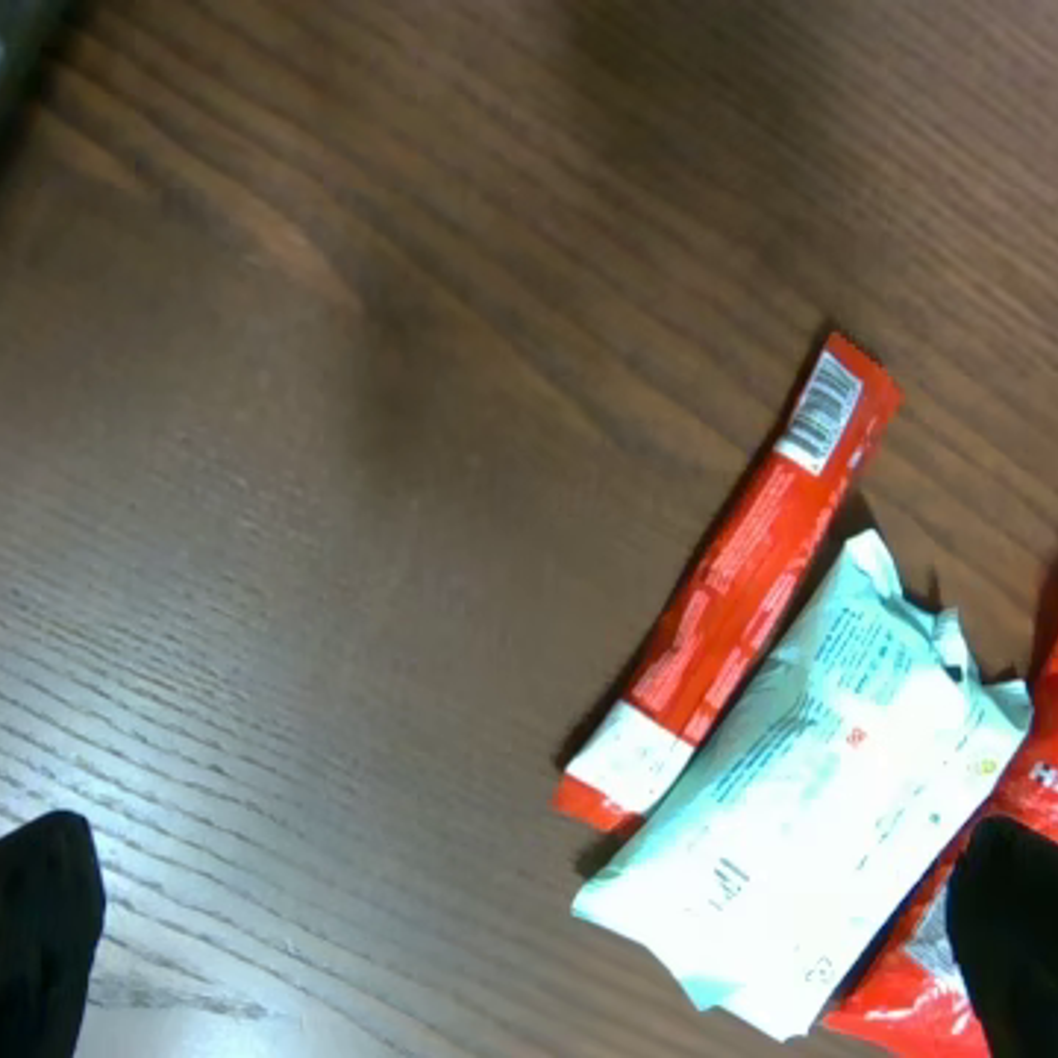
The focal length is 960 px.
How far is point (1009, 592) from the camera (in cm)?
29.5
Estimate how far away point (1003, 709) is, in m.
0.28
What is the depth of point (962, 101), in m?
0.28
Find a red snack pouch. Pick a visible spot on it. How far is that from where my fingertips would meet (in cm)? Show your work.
Where the fingertips would meet: at (508, 869), depth ≈ 9.5 cm
Red snack pouch: at (730, 603), depth ≈ 26.8 cm
Forward = object depth − fingertip depth = 26.8 − 9.5 = 17.3 cm
Right of the fingertips ≈ 6.0 cm
Down from the fingertips ≈ -1.4 cm
Straight-line distance = √(forward² + right² + down²) = √(17.3² + 6.0² + (-1.4)²) = 18.4 cm
